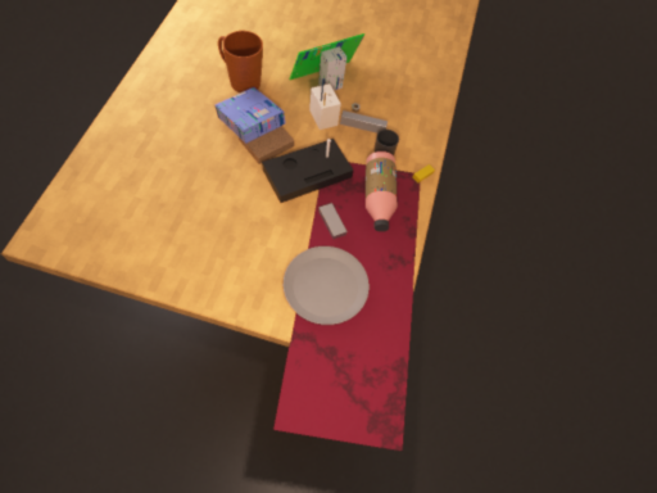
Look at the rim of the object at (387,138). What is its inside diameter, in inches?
1.9 inches.
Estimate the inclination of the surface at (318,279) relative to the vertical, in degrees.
90°.
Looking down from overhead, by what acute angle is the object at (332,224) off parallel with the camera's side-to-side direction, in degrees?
66°.
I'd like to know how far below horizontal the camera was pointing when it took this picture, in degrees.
60°.
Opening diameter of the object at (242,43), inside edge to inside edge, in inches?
3.3 inches.
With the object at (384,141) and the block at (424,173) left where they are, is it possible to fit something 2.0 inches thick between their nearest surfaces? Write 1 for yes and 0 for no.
1
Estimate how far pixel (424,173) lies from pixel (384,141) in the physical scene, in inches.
5.0 inches.
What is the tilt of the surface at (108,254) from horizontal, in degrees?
0°.
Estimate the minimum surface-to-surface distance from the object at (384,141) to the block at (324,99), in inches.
4.0 inches.
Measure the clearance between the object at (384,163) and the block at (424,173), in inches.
1.9 inches.
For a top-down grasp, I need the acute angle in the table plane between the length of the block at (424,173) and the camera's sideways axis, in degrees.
39°.
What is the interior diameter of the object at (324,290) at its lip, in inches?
6.4 inches.
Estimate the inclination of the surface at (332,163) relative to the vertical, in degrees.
89°.
